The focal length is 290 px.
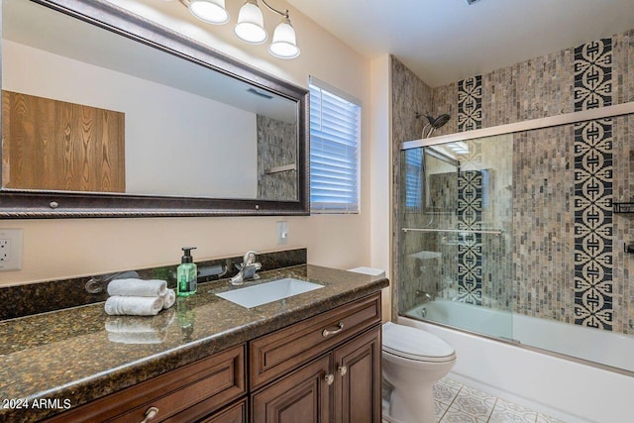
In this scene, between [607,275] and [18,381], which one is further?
[607,275]

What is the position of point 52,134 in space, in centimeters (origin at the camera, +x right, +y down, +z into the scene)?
(-85, -25, 92)

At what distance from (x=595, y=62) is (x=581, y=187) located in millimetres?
935

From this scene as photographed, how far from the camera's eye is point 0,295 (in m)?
0.83

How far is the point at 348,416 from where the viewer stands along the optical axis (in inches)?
46.2

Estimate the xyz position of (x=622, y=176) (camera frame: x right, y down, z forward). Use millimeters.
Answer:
(2194, -249, 2068)

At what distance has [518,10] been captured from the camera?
179 cm

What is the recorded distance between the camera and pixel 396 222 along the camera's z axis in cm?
238

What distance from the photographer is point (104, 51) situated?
1043 millimetres

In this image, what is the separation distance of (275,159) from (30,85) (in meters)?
0.98

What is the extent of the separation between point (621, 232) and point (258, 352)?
268 centimetres

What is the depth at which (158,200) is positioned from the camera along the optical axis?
45.3 inches

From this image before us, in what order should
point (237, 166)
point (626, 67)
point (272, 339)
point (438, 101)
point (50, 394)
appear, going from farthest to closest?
point (438, 101), point (626, 67), point (237, 166), point (272, 339), point (50, 394)

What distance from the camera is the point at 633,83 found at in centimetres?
203

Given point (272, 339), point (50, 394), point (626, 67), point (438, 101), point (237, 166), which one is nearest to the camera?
point (50, 394)

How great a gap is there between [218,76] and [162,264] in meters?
0.90

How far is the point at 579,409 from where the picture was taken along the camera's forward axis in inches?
65.3

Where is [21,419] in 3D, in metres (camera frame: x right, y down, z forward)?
(-0.48, 0.34, 0.47)

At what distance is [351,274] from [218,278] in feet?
2.11

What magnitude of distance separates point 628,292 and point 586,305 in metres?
0.26

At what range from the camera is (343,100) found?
213 cm

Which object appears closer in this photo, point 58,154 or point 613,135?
point 58,154
